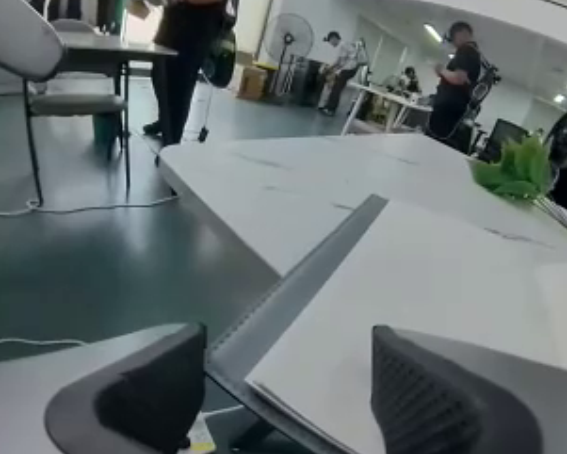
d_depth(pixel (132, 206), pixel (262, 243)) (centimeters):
121.7
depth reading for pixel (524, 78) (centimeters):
366.4
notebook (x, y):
(471, 285)
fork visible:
No
